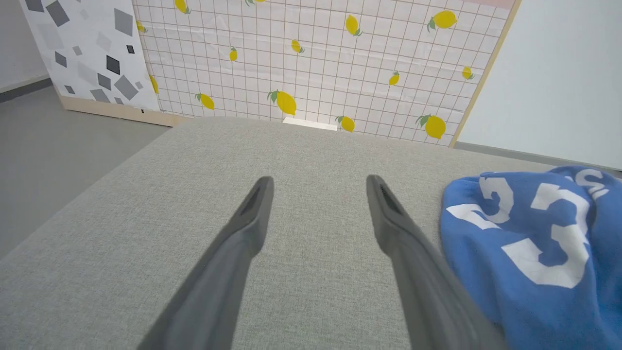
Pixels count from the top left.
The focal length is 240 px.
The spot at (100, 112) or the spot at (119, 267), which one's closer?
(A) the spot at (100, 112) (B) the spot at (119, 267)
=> B
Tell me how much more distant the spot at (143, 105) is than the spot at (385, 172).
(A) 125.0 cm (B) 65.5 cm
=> B
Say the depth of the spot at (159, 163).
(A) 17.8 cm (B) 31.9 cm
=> B
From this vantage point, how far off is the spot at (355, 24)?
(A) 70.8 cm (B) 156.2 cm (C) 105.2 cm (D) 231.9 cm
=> A
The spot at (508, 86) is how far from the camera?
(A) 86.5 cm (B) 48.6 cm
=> A
